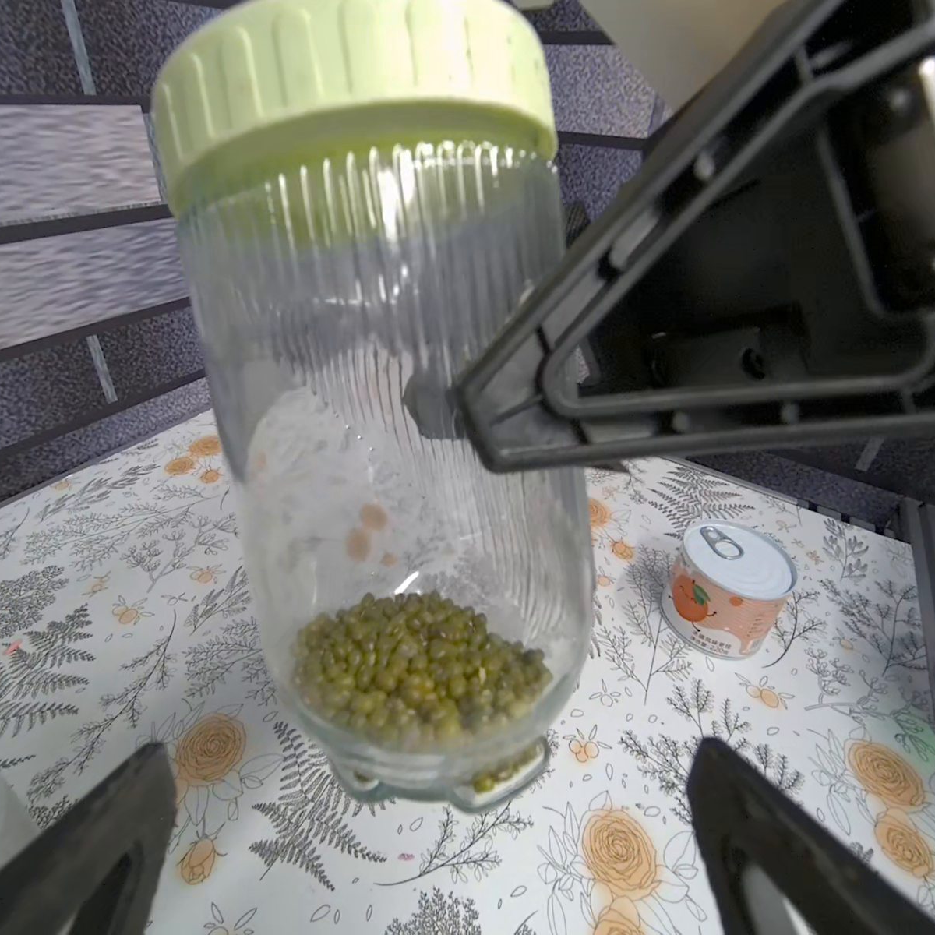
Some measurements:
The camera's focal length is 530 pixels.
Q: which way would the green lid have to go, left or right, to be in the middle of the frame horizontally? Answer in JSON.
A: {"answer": "right"}
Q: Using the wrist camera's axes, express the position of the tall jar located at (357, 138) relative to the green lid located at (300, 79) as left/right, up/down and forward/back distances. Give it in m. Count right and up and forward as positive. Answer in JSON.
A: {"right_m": 0.008, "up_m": -0.006, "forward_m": 0.003}
